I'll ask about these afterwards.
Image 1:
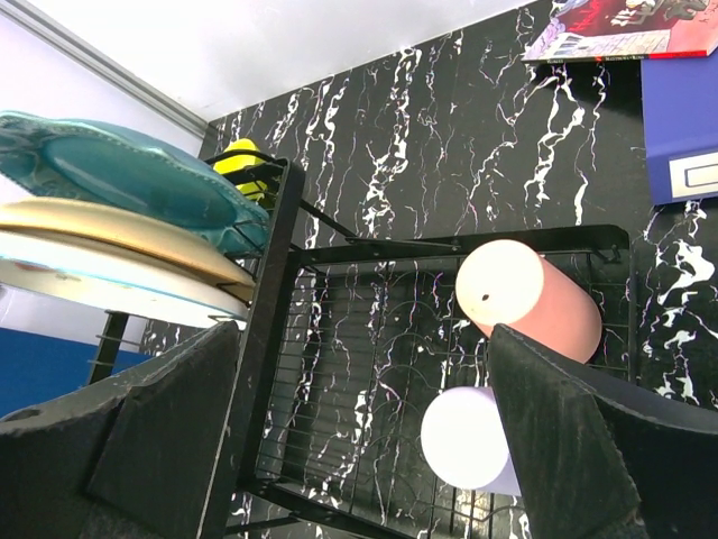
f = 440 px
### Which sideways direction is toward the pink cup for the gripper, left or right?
right

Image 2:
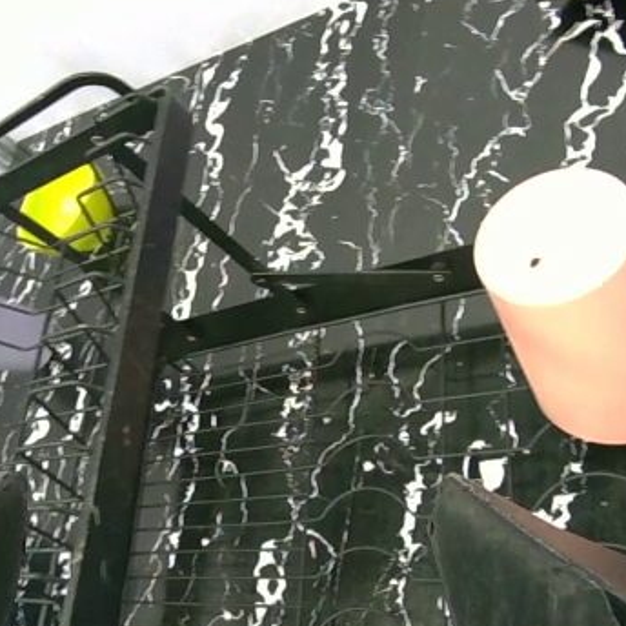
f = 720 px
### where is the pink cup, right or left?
right

